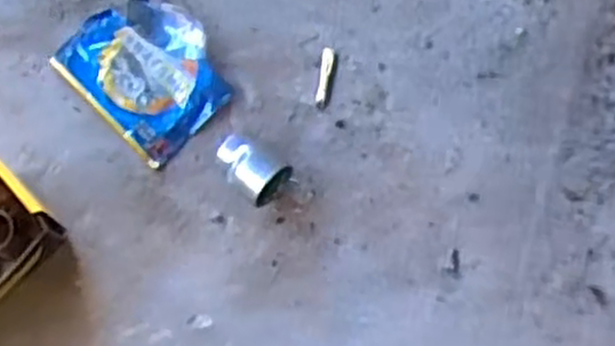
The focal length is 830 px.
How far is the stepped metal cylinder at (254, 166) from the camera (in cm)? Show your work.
Edge pixels: (222, 141), (279, 190)
Real size ~ 5.4 cm
Apparent size = sqrt((279 - 222)**2 + (190 - 141)**2) = 75 px
Distance = focal length * real size / apparent size = 830 * 5.4 / 75 = 59.8 cm
